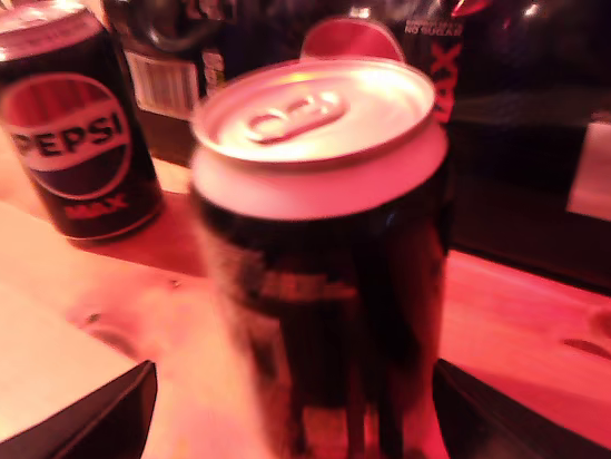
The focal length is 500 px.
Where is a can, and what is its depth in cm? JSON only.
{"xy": [322, 197], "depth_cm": 9.9}
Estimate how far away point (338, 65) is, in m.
0.127
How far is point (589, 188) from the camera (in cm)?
18.8
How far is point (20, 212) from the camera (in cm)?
32.6
